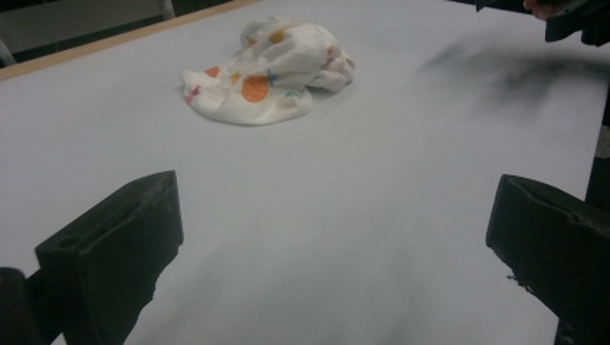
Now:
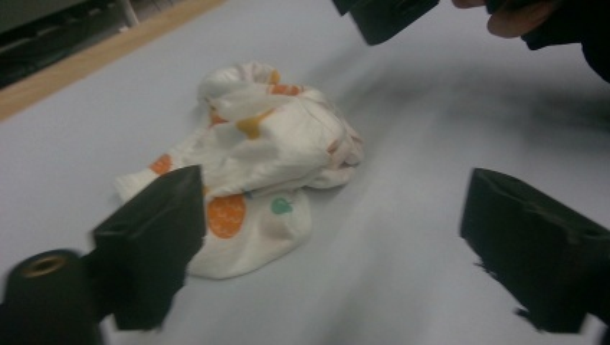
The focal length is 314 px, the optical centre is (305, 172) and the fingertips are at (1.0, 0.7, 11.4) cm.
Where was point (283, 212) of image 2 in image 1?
[293, 96]
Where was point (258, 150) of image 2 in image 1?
[281, 47]
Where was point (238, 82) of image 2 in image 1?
[270, 21]
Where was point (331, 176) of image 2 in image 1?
[327, 74]
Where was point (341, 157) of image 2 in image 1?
[336, 67]
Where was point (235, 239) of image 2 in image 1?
[259, 104]
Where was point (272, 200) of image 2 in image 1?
[287, 92]
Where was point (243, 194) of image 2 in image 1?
[268, 79]
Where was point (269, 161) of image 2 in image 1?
[288, 52]
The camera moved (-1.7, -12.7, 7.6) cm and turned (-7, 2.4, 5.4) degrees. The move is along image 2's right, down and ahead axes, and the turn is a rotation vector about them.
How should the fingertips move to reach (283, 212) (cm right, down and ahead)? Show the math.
Same point in image 1: (293, 96)
Lens distortion: small
Without the rotation = (293, 96) rotated by (7, -2.4, -5.4) degrees = (270, 56)
Parallax in y = 56 - 212 = -156 px
Pixels from centre = 56 - 172 = -116 px
Depth = (focal length × move down - pixels from centre × move ahead) / parallax = (314 × (-12.7) - (-116) × 7.6) / (-156) = (-3987.8 - (-881.6)) / (-156) = -3106.2 / (-156) = 19.9 cm
Right of the camera = (x - centre x) × depth / focal length = (283 - 305) × 19.9 / 314 = -1.4 cm
Down from the camera = (y - centre y) × depth / focal length = (212 - 172) × 19.9 / 314 = 2.5 cm
From the fingertips = (right, down, depth) - fingertips = (-1.4, 2.5, 19.9) - (1.0, 0.7, 11.4) = (-2.4, 1.8, 8.5) cm
If I closed now, would that point be between the fingertips? no
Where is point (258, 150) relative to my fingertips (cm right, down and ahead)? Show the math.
Same point in image 1: (281, 47)
Lens distortion: small
Without the rotation = (281, 47) rotated by (7, -2.4, -5.4) degrees = (252, 3)
Parallax in y = 3 - 150 = -147 px
Pixels from centre = 3 - 172 = -169 px
Depth = (focal length × move down - pixels from centre × move ahead) / parallax = (314 × (-12.7) - (-169) × 7.6) / (-147) = (-3987.8 - (-1284.4)) / (-147) = -2703.4 / (-147) = 18.4 cm
Right of the camera = (x - centre x) × depth / focal length = (258 - 305) × 18.4 / 314 = -2.8 cm
Down from the camera = (y - centre y) × depth / focal length = (150 - 172) × 18.4 / 314 = -1.3 cm
From the fingertips = (right, down, depth) - fingertips = (-2.8, -1.3, 18.4) - (1.0, 0.7, 11.4) = (-3.8, -2.0, 7.0) cm
If I closed now, would that point be between the fingertips? no
